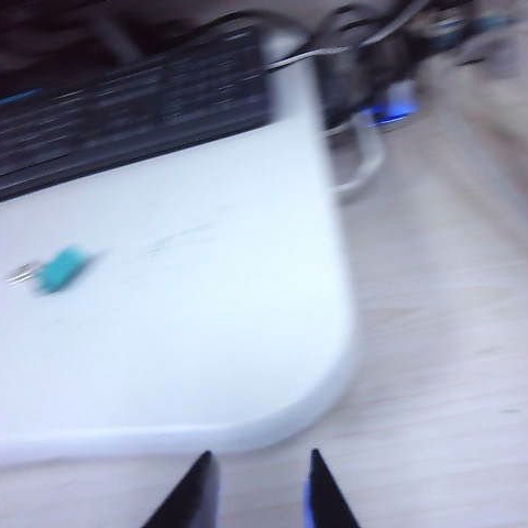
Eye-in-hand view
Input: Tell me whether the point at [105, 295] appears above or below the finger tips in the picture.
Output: Above.
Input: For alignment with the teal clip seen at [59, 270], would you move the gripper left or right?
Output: Left.
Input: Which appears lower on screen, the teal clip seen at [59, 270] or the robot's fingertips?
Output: The robot's fingertips.
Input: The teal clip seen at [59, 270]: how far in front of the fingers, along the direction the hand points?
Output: Roughly 0.162 m.
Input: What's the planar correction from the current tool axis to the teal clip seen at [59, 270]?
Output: Left by 0.129 m and down by 0.062 m.
